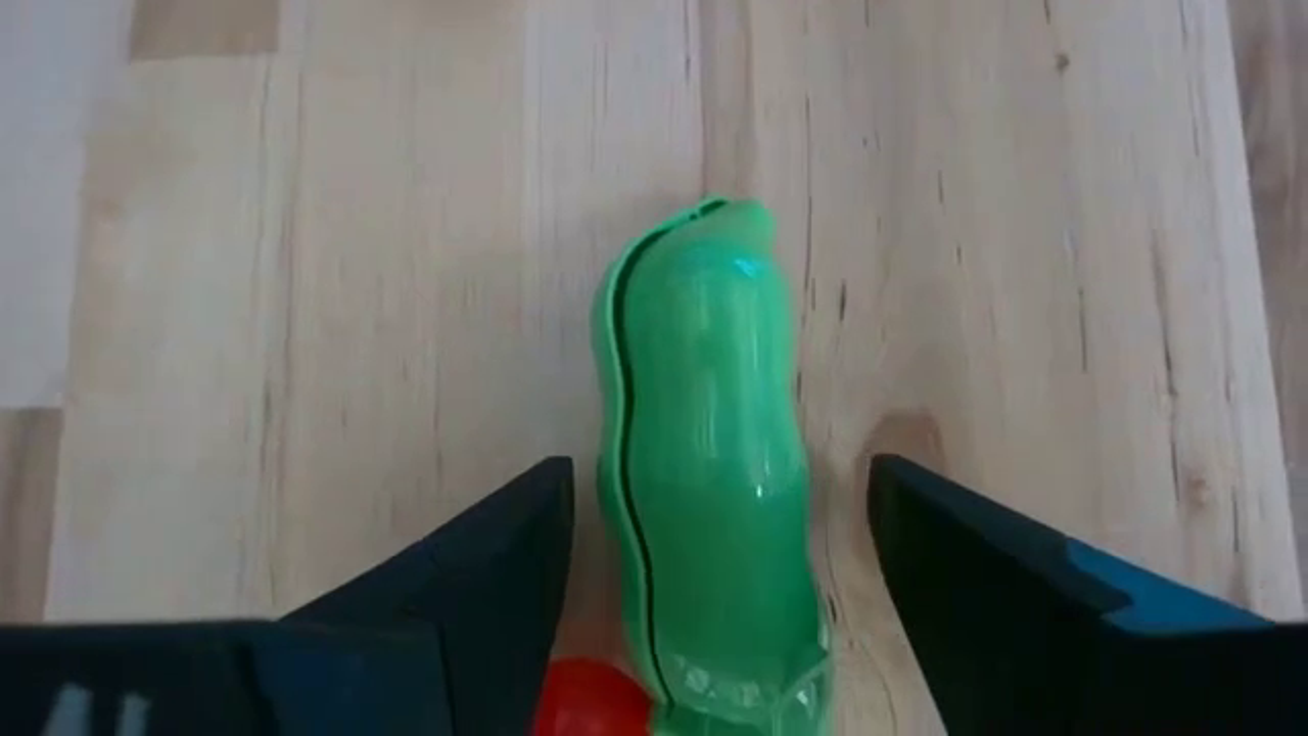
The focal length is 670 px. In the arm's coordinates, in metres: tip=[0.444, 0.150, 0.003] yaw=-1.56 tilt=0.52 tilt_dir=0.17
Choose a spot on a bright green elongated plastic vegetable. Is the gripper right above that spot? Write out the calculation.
Bright green elongated plastic vegetable: pixel (702, 452)
Going straight down, the gripper lands at: (731, 484)
Offset right in the picture ≈ -0.004 m
Offset up in the picture ≈ 0.005 m
Picture right, in the arm's axes = (cos(yaw), sin(yaw)) = (cos(-1.56), sin(-1.56)) = (0.011, -1.000)
Picture up, in the arm's axes = (-sin(yaw), cos(yaw)) = (1.000, 0.011)
Move = offset right × picture right + offset up × picture up = -0.004 × (0.011, -1.000) + 0.005 × (1.000, 0.011) = (0.005, 0.004) m
Goal = tip + move = (0.444, 0.150) + (0.005, 0.004) = (0.449, 0.154) m
Length of the move = √(0.005² + 0.004²) = 0.006 m
Lined up (within 0.02 m)? 0.006 < 0.02, so yes
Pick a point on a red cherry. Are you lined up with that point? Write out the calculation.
Red cherry: pixel (593, 698)
Going straight down, the gripper lands at: (731, 484)
Offset right in the picture ≈ -0.022 m
Offset up in the picture ≈ -0.034 m
Picture right, in the arm's axes = (cos(yaw), sin(yaw)) = (cos(-1.56), sin(-1.56)) = (0.011, -1.000)
Picture up, in the arm's axes = (-sin(yaw), cos(yaw)) = (1.000, 0.011)
Move = offset right × picture right + offset up × picture up = -0.022 × (0.011, -1.000) + (-0.034) × (1.000, 0.011) = (-0.034, 0.022) m
Goal = tip + move = (0.444, 0.150) + (-0.034, 0.022) = (0.410, 0.172) m
Length of the move = √((-0.034)² + 0.022²) = 0.040 m
Lined up (within 0.02 m)? 0.040 ≥ 0.02, so no
